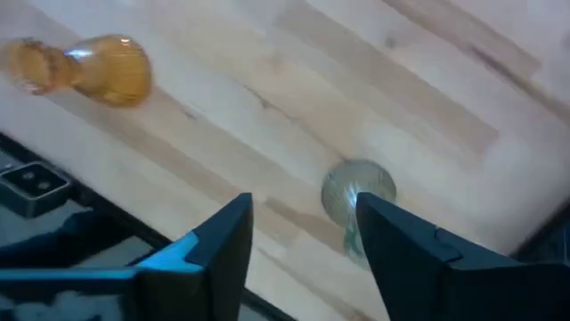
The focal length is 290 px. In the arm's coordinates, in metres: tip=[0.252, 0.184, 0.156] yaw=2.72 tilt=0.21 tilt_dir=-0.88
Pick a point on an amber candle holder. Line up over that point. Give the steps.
Amber candle holder: at (101, 67)
Spot straight below the gripper: (329, 131)
Offset right in the image: about -0.187 m
Offset up in the image: about 0.057 m
Image right, in the arm's axes = (cos(yaw), sin(yaw)) = (cos(2.72), sin(2.72)) = (-0.912, 0.409)
Image up, in the arm's axes = (-sin(yaw), cos(yaw)) = (-0.409, -0.912)
Move = offset right * image right + offset up * image up = -0.187 * (-0.912, 0.409) + 0.057 * (-0.409, -0.912) = (0.147, -0.128) m
Goal = tip + move = (0.252, 0.184) + (0.147, -0.128) = (0.399, 0.056) m
Distance to move = sqrt(0.147^2 + (-0.128)^2) = 0.195 m
Already lined up (within 0.02 m)? 0.195 >= 0.02, so no
